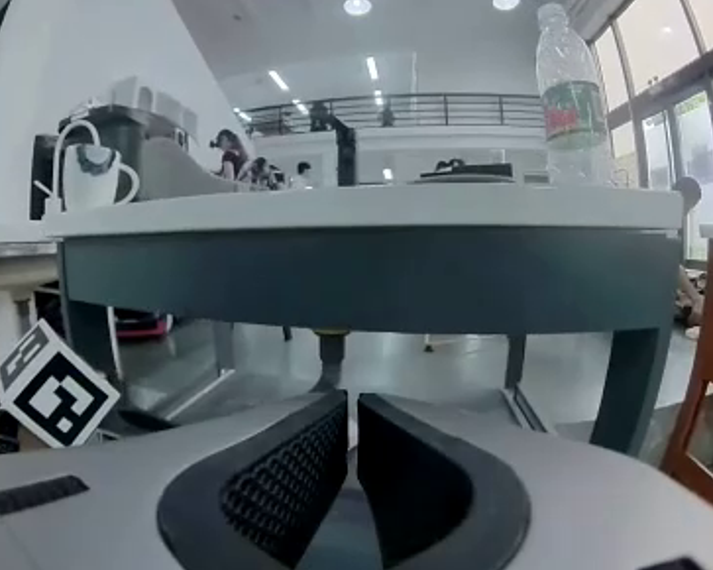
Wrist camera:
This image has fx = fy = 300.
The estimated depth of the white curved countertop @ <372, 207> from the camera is 0.204 meters.
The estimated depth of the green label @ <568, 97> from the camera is 0.211 meters.
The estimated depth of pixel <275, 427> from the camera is 0.084 meters.
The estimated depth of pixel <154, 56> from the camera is 2.110 meters.
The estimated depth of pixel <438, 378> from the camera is 0.896 meters.
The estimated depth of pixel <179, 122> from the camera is 2.478 meters.
